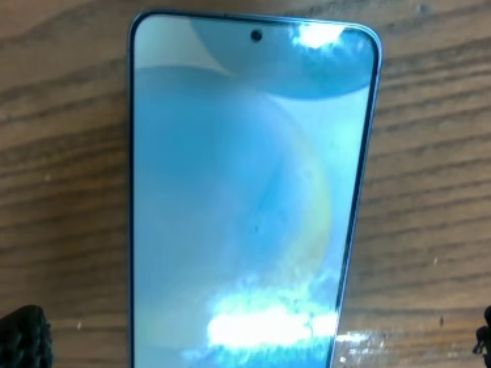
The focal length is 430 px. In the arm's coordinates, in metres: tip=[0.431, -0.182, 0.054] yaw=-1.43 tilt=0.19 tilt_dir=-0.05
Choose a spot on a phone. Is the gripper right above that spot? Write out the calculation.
Phone: pixel (253, 85)
Where the gripper would land: (248, 239)
Offset right in the image ≈ 0.001 m
Offset up in the image ≈ 0.050 m
Image right, in the arm's axes = (cos(yaw), sin(yaw)) = (cos(-1.43), sin(-1.43)) = (0.140, -0.990)
Image up, in the arm's axes = (-sin(yaw), cos(yaw)) = (0.990, 0.140)
Move = offset right × image right + offset up × image up = 0.001 × (0.140, -0.990) + 0.050 × (0.990, 0.140) = (0.050, 0.006) m
Target = tip + move = (0.431, -0.182) + (0.050, 0.006) = (0.481, -0.176) m
Length of the move = √(0.050² + 0.006²) = 0.050 m
Lined up (within 0.02 m)? 0.050 ≥ 0.02, so no
